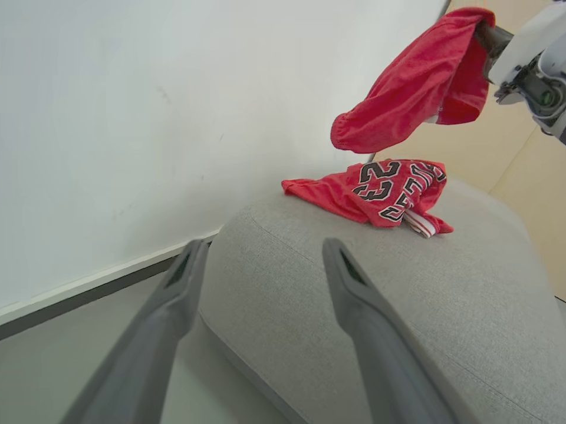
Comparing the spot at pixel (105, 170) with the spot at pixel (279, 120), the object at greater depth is the spot at pixel (279, 120).
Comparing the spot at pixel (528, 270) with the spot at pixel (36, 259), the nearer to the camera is the spot at pixel (36, 259).
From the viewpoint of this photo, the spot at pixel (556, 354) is 37.3cm away.
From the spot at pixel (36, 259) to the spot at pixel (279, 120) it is 64.4cm.
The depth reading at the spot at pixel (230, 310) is 46.0cm.
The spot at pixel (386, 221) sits 46.6cm from the camera.
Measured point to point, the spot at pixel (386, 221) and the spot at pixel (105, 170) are 47.3cm apart.
